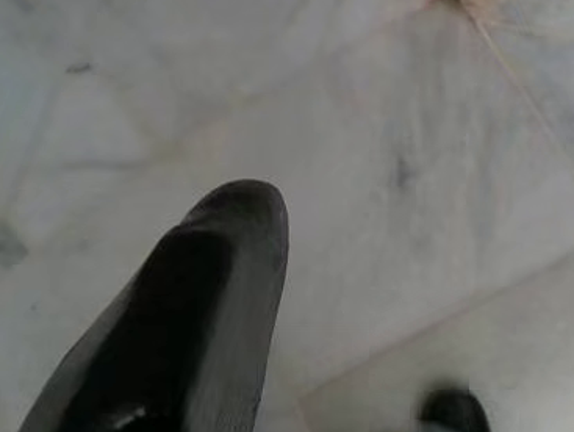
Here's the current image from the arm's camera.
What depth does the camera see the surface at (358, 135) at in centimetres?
66.6 cm.
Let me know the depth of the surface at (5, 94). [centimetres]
85.6 cm.
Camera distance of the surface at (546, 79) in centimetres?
61.6 cm.
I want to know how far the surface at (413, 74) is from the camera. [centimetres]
65.7 cm.
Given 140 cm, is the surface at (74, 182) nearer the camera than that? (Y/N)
Y.
